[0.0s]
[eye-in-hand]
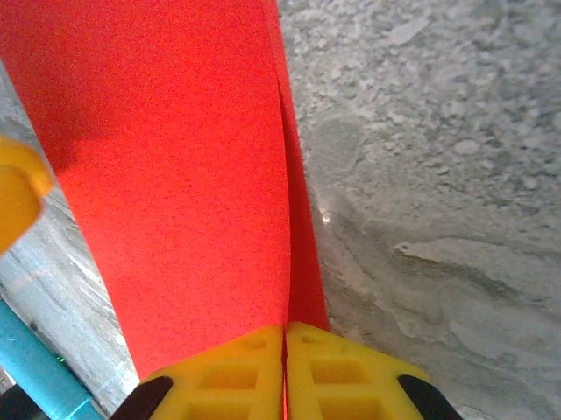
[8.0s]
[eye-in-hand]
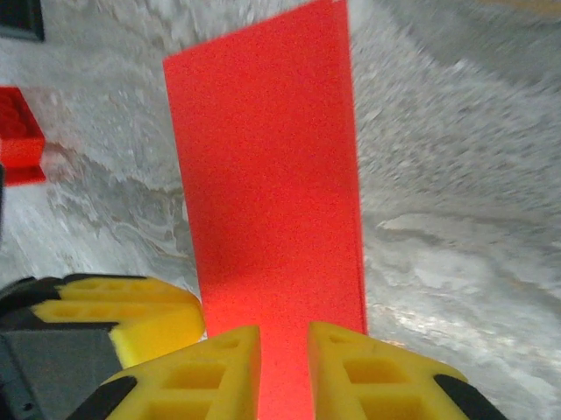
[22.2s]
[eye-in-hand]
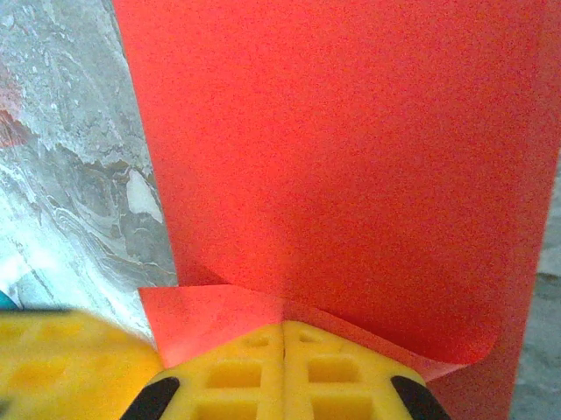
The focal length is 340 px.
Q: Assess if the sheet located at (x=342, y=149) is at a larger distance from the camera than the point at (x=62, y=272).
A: no
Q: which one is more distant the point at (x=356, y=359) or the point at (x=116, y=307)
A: point at (x=116, y=307)
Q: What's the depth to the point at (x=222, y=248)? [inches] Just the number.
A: 3.9
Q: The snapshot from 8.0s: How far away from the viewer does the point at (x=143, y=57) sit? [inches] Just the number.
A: 7.5
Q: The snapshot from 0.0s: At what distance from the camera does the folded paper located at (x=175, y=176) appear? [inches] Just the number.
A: 3.7
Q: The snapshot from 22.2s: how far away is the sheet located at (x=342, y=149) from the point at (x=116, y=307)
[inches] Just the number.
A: 6.1
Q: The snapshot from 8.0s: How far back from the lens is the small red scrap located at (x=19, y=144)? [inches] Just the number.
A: 11.5
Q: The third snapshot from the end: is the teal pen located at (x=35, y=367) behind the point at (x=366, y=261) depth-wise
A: yes
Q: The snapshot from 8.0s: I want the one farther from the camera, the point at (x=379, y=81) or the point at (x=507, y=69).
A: point at (x=379, y=81)
